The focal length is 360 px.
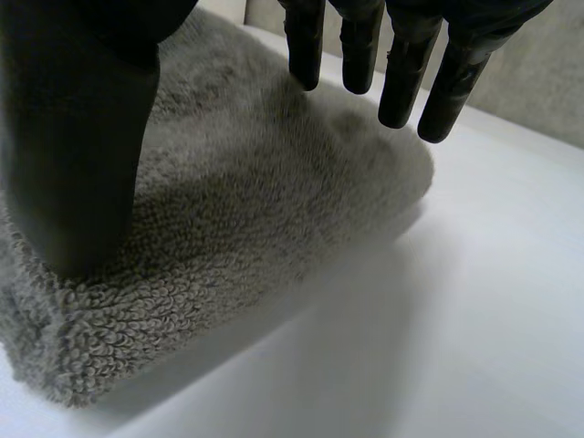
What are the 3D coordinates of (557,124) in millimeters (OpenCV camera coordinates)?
(408, -138, 539)

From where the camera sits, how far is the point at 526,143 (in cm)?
51.4

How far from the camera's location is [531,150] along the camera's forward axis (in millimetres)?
500

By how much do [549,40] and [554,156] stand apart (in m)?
0.17

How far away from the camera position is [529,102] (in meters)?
0.55

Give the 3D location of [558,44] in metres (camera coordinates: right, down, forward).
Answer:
(0.387, -0.246, 0.510)

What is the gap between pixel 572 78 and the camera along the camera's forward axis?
512mm

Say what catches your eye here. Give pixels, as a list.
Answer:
- towel (247,202)

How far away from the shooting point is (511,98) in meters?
0.57

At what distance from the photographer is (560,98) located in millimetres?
527

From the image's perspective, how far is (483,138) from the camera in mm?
509

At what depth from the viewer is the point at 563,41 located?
507 mm
